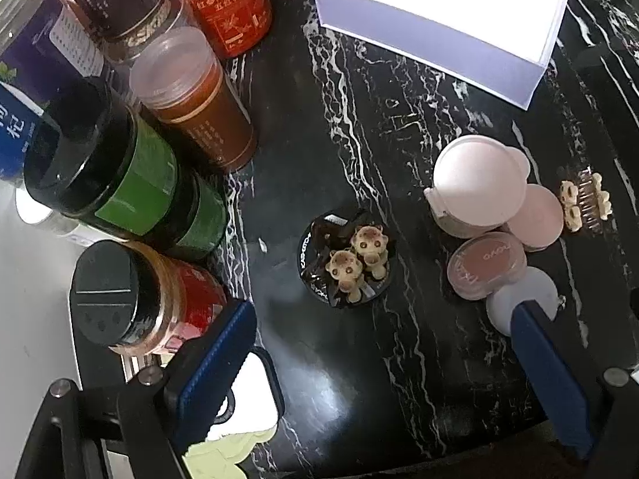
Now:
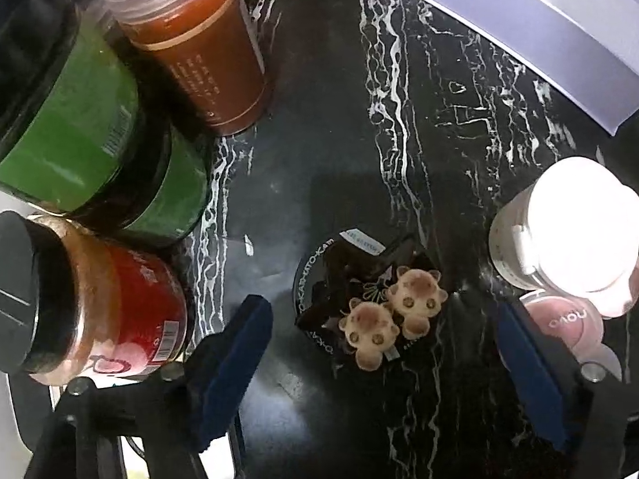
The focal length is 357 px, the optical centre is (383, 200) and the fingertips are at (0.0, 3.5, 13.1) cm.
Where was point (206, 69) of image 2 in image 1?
[213, 128]
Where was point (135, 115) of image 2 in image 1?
[176, 167]
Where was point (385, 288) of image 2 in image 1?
[350, 243]
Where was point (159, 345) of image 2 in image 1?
[210, 322]
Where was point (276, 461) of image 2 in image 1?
[308, 404]
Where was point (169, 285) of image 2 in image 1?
[211, 282]
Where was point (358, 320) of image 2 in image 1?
[336, 261]
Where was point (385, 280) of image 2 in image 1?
[351, 239]
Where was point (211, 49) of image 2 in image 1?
[214, 115]
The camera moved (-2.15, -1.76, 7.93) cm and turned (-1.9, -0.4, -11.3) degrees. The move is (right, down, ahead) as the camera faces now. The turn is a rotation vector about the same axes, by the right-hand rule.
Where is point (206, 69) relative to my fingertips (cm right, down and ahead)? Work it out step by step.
Match in image 1: (213, 128)
Lens distortion: too large to triangulate
Depth by eye ≈ 14.6 cm
Right of the camera ≈ -8.4 cm
Down from the camera ≈ -6.2 cm
From the fingertips = (right, down, depth) − fingertips = (-8.4, -6.2, 14.6) − (0.0, 3.5, 13.1) = (-8.4, -9.7, 1.5) cm
Between the fingers? no
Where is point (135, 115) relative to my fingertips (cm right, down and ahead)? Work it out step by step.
Match in image 1: (176, 167)
Lens distortion: too large to triangulate
Depth by eye ≈ 11.4 cm
Right of the camera ≈ -9.9 cm
Down from the camera ≈ -3.4 cm
From the fingertips = (right, down, depth) − fingertips = (-9.9, -3.4, 11.4) − (0.0, 3.5, 13.1) = (-9.9, -6.9, -1.7) cm
Between the fingers? no
